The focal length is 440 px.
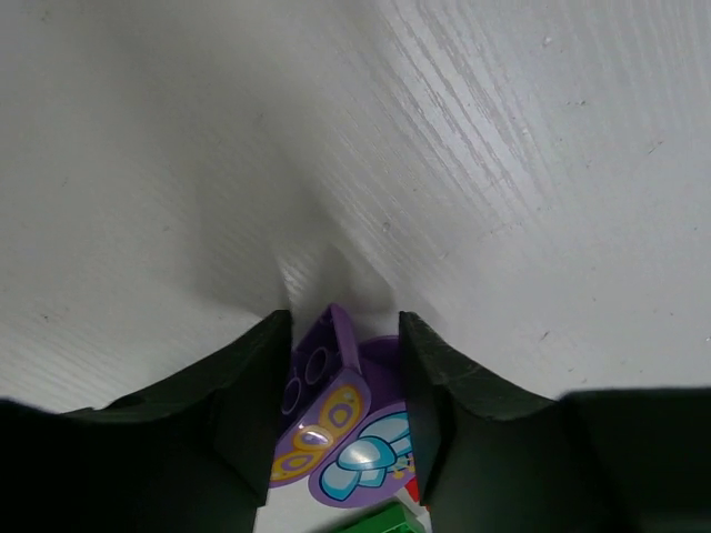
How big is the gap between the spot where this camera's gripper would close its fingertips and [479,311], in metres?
0.05

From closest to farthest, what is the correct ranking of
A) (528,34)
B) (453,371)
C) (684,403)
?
(684,403) < (453,371) < (528,34)

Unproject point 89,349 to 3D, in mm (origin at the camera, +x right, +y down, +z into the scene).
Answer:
(-87, 25, 138)

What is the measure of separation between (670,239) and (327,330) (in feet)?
0.42

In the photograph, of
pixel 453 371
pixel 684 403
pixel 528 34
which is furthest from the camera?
pixel 528 34

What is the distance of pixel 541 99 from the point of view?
12.1cm

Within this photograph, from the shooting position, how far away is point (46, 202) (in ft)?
0.37

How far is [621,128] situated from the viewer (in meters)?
0.13

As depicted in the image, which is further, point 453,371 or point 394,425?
point 394,425

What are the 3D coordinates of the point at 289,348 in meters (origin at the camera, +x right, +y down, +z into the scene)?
(-0.022, 0.023, 0.135)

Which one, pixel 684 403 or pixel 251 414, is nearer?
pixel 684 403

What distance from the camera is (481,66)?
0.11m

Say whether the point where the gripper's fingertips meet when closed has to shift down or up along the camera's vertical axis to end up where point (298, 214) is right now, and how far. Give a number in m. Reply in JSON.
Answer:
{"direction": "up", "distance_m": 0.033}

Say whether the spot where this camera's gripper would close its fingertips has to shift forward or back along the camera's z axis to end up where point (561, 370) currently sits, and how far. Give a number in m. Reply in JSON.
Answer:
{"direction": "forward", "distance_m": 0.037}

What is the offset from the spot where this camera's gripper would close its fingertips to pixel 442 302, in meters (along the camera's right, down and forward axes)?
(0.036, -0.006, 0.005)

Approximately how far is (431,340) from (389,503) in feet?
0.50

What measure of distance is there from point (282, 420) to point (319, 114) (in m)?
0.09

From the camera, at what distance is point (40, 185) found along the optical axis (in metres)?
0.11

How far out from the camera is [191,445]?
6.1 cm

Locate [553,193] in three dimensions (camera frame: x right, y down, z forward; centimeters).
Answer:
(6.2, -2.5, 13.8)

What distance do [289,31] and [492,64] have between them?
0.05 metres

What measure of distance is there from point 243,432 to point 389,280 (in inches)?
2.89

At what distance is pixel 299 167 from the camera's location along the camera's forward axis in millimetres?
119

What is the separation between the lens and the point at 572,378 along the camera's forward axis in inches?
7.54

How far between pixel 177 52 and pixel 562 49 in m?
0.10

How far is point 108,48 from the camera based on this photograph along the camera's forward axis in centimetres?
9.7

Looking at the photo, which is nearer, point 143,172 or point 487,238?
point 143,172
